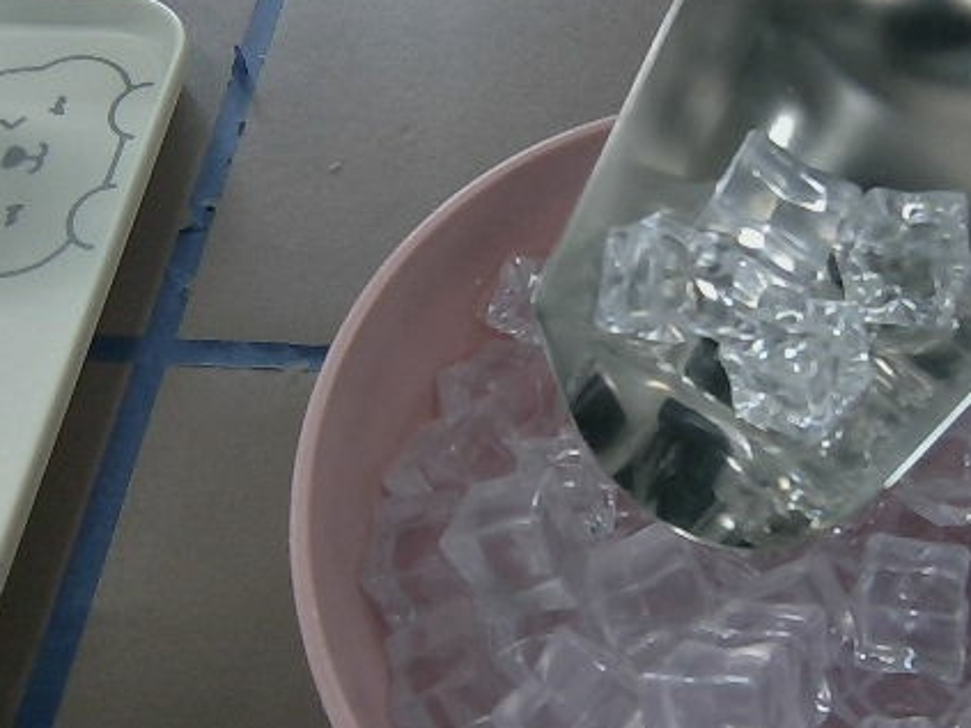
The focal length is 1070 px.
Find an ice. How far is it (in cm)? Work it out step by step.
Position in the image: (912, 584)
Endpoints: (852, 598), (965, 614)
Size in pixels = sqrt((965 - 852)**2 + (614 - 598)**2) = 114 px
Real size ~ 2.4 cm
Distance from the camera = focal length * real size / size in pixels = 1070 * 2.4 / 114 = 22.5 cm
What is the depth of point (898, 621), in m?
0.23
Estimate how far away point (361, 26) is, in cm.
41.6
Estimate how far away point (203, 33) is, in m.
0.41
